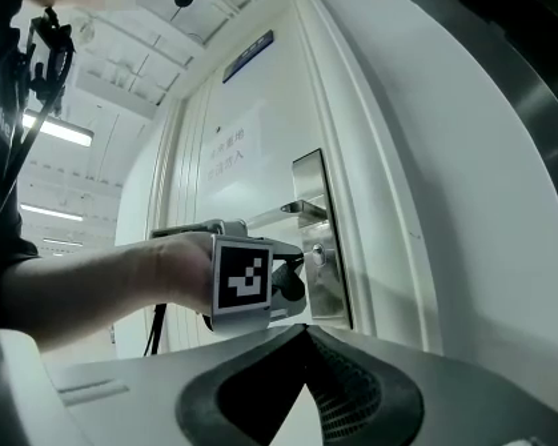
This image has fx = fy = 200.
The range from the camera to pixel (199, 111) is 91.1 centimetres.
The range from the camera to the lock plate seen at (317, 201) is 35.6 centimetres.
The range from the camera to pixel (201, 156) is 74.6 centimetres.
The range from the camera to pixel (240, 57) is 76.6 centimetres.
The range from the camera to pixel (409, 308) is 18.8 centimetres.
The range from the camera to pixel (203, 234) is 19.0 centimetres.
